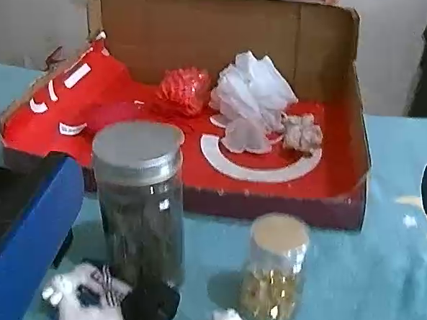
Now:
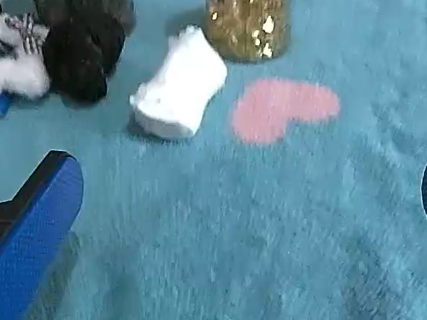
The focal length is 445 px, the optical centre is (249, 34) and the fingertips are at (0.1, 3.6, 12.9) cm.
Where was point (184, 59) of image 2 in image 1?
out of view
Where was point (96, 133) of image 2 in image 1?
out of view
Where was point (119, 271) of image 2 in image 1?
out of view
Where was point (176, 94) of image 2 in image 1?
out of view
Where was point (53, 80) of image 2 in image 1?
out of view
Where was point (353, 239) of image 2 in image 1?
out of view
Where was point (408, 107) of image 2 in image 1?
out of view
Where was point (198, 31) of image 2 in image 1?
[235, 313]
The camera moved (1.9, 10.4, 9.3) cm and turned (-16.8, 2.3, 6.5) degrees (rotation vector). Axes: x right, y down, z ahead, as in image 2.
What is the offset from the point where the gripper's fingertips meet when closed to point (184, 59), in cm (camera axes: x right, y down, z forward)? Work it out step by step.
Same point in image 1: out of view, so can't triangulate
Depth ≈ 18.6 cm
Right of the camera = (x - centre x) · depth / focal length = (184 - 249) · 18.6 / 445 = -2.7 cm
Down from the camera = (y - centre y) · depth / focal length = (59 - 34) · 18.6 / 445 = 1.0 cm
Offset = (right, down, depth) - fingertips = (-2.7, 1.0, 18.6) - (0.1, 3.6, 12.9) = (-2.8, -2.6, 5.7) cm
Is that point where the fingertips would close? no
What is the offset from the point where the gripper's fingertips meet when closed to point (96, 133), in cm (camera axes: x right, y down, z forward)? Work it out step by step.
Same point in image 1: out of view, so can't triangulate
Depth ≈ 18.1 cm
Right of the camera ≈ -6.6 cm
Down from the camera ≈ 4.3 cm
Offset = (right, down, depth) - fingertips = (-6.6, 4.3, 18.1) - (0.1, 3.6, 12.9) = (-6.7, 0.7, 5.2) cm
Is that point where the fingertips would close? no
